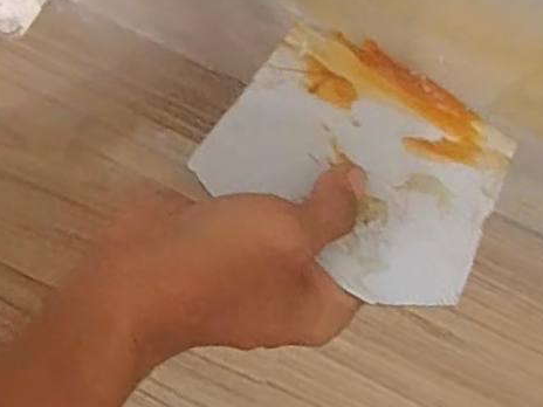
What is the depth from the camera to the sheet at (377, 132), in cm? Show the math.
Edge pixels: (222, 114), (464, 288)
True size parallel to the image plane ≈ 13.6 cm
Apparent size = √((464 − 222)² + (288 − 114)²) = 298 px
Focal length ≈ 710 px
Depth = focal length × true size / apparent size = 710 × 13.6 / 298 = 32.4 cm
